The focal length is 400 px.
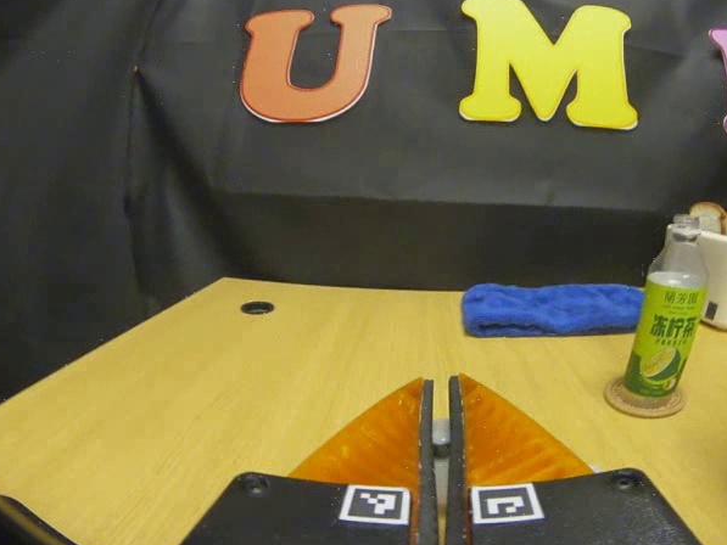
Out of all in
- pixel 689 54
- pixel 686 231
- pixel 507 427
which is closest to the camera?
pixel 507 427

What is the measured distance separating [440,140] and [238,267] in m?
0.467

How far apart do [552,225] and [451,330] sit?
276mm

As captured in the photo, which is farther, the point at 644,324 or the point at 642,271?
the point at 642,271

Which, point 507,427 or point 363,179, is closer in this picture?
point 507,427

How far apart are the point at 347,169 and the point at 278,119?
0.175 metres

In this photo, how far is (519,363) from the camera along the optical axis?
39.9 centimetres

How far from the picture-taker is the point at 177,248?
749 mm

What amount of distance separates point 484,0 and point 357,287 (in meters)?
0.656

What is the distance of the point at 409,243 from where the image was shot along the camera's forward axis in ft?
2.132

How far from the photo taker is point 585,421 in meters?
0.278

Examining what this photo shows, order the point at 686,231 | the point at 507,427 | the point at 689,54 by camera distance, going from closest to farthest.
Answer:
the point at 507,427 → the point at 686,231 → the point at 689,54

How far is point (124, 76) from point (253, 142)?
1.207 ft

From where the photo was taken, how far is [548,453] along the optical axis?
0.293 feet

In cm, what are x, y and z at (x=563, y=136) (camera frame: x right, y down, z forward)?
(33.1, -25.5, 55.2)

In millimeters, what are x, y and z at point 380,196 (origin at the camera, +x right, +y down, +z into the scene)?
(27, -144, 640)

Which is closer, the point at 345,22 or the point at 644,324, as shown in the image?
the point at 644,324

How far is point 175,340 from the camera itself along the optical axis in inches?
17.98

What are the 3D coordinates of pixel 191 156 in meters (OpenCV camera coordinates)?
(-0.349, -0.243, 0.686)

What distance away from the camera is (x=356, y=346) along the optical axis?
46.5cm

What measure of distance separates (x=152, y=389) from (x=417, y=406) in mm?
320

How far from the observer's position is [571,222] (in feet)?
1.896

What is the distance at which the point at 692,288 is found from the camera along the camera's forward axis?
22.3 cm
